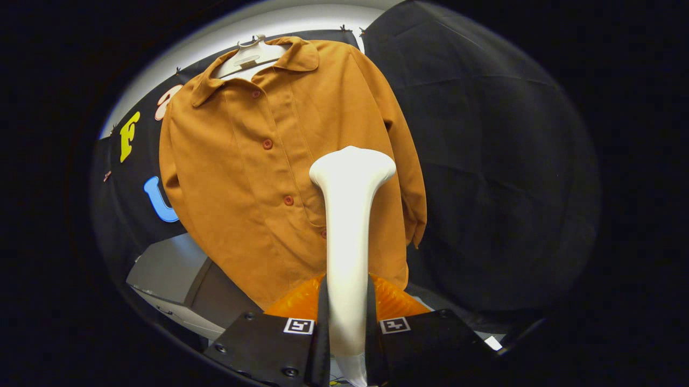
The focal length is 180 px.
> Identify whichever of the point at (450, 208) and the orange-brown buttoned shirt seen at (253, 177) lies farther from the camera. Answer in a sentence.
Comparing how far the point at (450, 208) and the orange-brown buttoned shirt seen at (253, 177) are from the camera, the farther is the point at (450, 208).
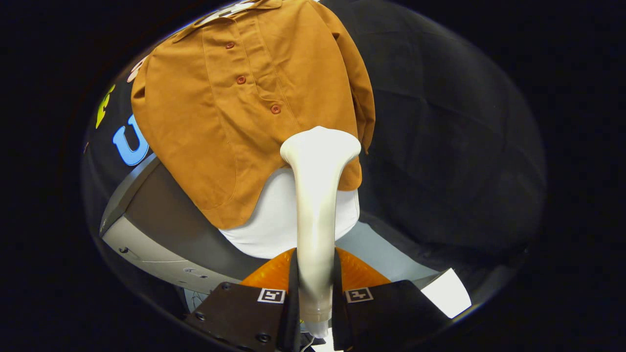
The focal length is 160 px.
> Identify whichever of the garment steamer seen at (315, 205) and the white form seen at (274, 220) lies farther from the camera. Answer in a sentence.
Comparing how far the garment steamer seen at (315, 205) and the white form seen at (274, 220) are from the camera, the farther is the white form.
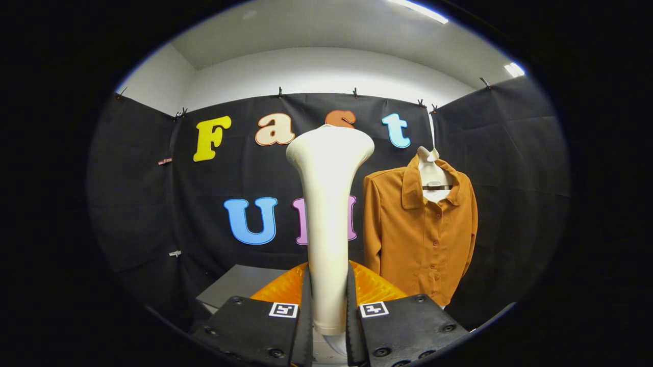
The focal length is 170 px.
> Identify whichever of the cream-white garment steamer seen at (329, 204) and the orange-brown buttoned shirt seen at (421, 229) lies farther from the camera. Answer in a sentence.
Comparing how far the cream-white garment steamer seen at (329, 204) and the orange-brown buttoned shirt seen at (421, 229) are from the camera, the farther is the orange-brown buttoned shirt.
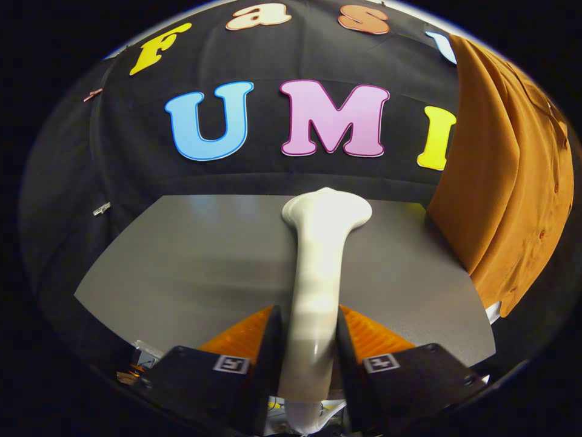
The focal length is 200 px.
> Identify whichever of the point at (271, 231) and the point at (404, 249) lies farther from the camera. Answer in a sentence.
Comparing how far the point at (271, 231) and the point at (404, 249) are from the camera, the farther is the point at (271, 231).
